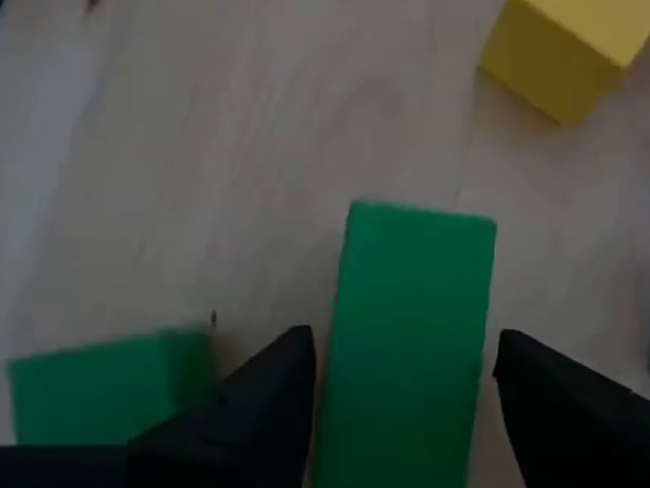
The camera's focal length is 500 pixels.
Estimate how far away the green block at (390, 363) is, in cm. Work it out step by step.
True span ≈ 2.8 cm
Edges: (330, 355), (479, 375)
Apparent span = √((479 − 330)² + (375 − 355)²) = 150 px
Depth = focal length × true span ÷ apparent span = 500 × 2.8 ÷ 150 = 9.3 cm
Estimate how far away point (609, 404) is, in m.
0.07
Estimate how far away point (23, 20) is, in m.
0.13
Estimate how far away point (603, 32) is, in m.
0.10
